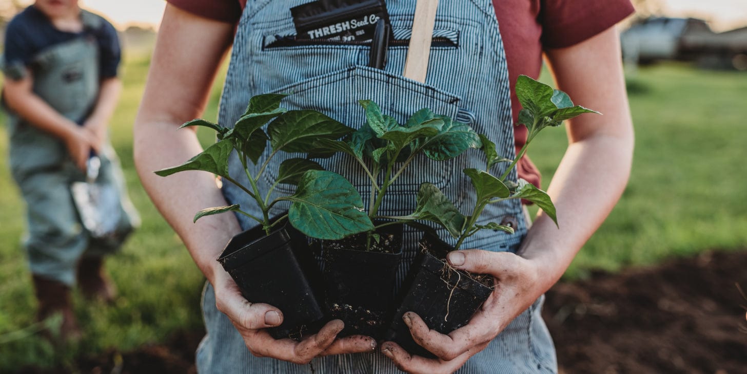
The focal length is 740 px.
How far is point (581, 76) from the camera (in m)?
0.761
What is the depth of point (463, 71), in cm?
70.8
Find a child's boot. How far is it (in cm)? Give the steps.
Pixel: (57, 304)
Edge pixels: (37, 275), (76, 339)
Size in the image = sqrt((76 - 37)**2 + (339 - 275)**2) = 75 px
True size ~ 14.2 cm
Distance from the camera = focal length * true size / size in the image = 740 * 14.2 / 75 = 140.1 cm
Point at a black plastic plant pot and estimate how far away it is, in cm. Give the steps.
Pixel: (435, 295)
Edge pixels: (404, 349), (452, 248)
Size in the image = sqrt((452 - 404)**2 + (349 - 248)**2) = 112 px
True size ~ 9.8 cm
Distance from the camera = focal length * true size / size in the image = 740 * 9.8 / 112 = 64.8 cm
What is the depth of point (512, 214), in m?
0.749
